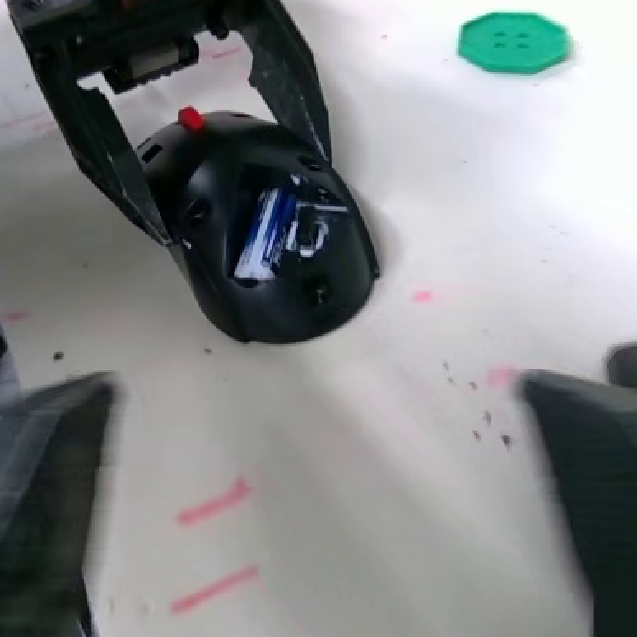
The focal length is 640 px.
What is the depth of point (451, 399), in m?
0.177
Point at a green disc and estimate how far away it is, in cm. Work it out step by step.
Location: (529, 43)
Edges: (460, 40), (568, 45)
Size in the image = sqrt((568 - 460)^2 + (45 - 40)^2) = 108 px
True size ≈ 4.5 cm
Depth = focal length * true size / size in the image = 640 * 4.5 / 108 = 26.7 cm
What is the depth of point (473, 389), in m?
0.178
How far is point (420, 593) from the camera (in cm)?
14.6
